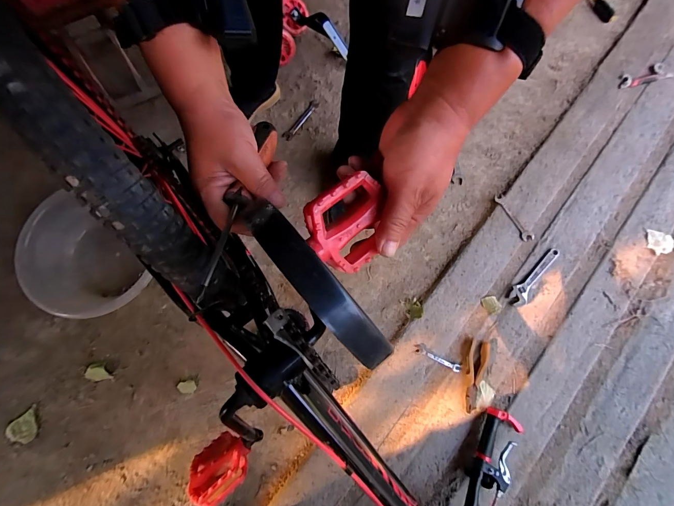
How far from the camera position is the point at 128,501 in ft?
2.433

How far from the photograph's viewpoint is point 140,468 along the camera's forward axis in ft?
2.503

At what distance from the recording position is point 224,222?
0.300 metres

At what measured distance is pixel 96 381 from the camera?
82.8cm

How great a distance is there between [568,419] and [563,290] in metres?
0.312

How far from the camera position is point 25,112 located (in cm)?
23.2

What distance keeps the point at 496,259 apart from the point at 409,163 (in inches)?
28.49

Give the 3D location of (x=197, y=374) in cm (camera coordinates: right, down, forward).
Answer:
(-36.2, 31.3, 82.9)

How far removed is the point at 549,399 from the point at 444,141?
2.643ft

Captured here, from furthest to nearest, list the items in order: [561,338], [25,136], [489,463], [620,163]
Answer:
1. [620,163]
2. [561,338]
3. [489,463]
4. [25,136]

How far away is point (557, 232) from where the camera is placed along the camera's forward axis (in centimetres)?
88.4

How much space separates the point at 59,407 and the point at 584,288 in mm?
1393

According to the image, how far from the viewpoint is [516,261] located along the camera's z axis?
865 millimetres

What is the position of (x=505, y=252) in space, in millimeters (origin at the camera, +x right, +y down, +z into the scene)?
(457, -3, 868)

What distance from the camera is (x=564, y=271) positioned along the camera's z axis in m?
0.856

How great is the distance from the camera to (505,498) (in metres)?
0.710

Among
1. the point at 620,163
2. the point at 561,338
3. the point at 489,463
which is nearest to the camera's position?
the point at 489,463

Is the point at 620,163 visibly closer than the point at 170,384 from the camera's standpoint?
No

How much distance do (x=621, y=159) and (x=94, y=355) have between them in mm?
1571

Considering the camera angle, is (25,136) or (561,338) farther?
(561,338)

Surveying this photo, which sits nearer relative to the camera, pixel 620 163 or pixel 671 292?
pixel 671 292

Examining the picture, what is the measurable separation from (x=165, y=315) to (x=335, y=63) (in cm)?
90.8

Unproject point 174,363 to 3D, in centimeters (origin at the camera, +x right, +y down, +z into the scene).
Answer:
(-42.2, 28.6, 82.8)
